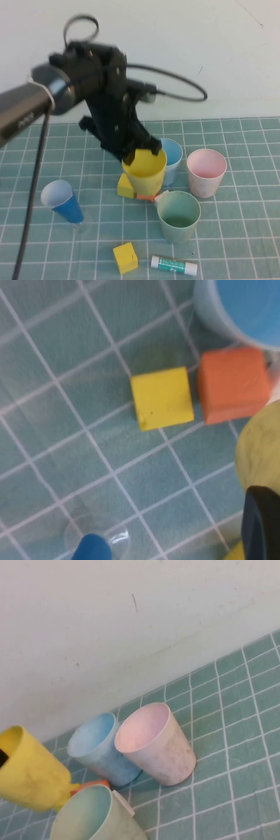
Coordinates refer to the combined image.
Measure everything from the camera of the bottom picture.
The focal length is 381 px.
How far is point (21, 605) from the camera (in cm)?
55.2
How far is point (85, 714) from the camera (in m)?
0.68
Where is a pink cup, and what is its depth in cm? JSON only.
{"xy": [156, 744], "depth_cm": 40.8}
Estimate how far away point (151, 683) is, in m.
0.63
